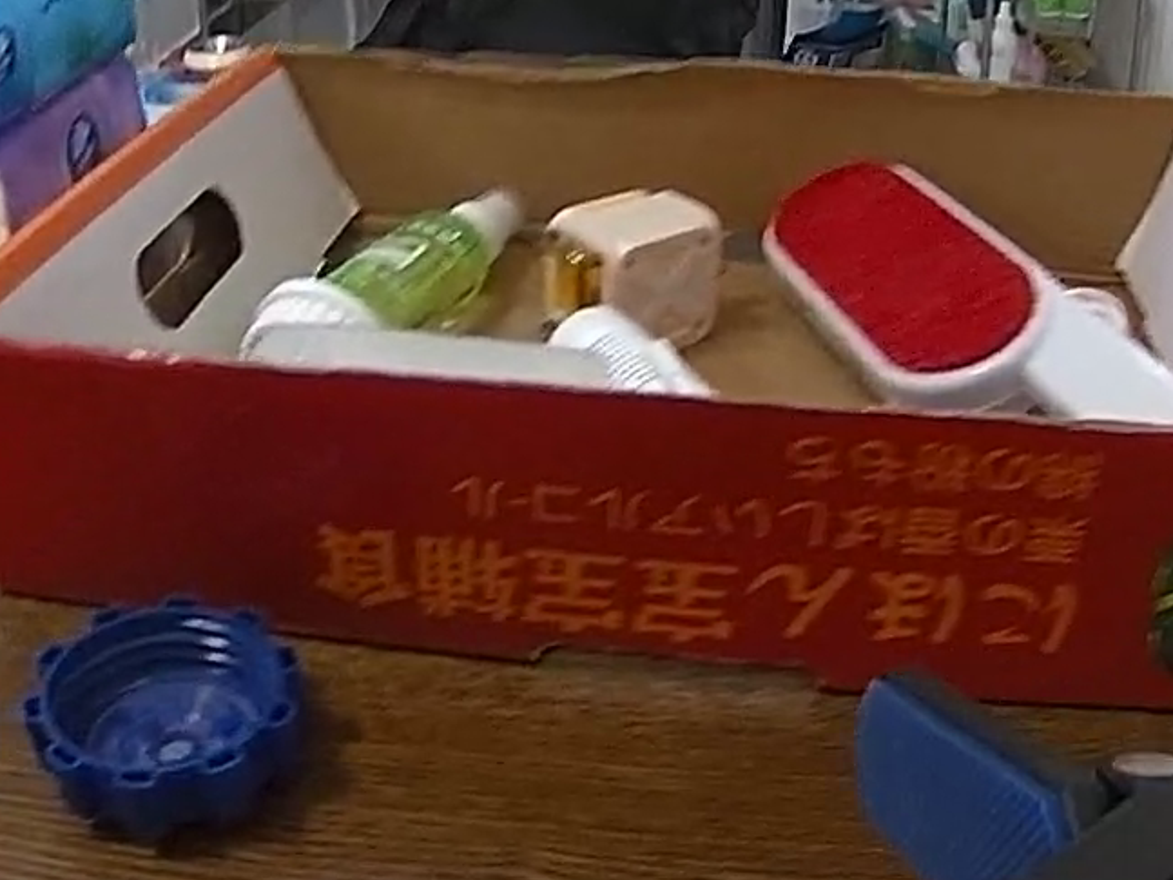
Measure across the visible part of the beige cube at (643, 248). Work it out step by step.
True size: about 5.1 cm
Opposite edges: (573, 205), (720, 295)
Size in the image = sqrt((720 - 573)^2 + (295 - 205)^2) = 172 px
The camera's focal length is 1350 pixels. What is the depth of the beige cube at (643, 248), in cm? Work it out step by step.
Distance from the camera = focal length * true size / size in the image = 1350 * 5.1 / 172 = 40.0 cm
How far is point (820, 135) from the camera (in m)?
0.429
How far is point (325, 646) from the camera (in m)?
0.286
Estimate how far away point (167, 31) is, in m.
3.240
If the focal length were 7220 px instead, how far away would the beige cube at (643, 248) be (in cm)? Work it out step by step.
Distance from the camera = focal length * true size / size in the image = 7220 * 5.1 / 172 = 214.1 cm
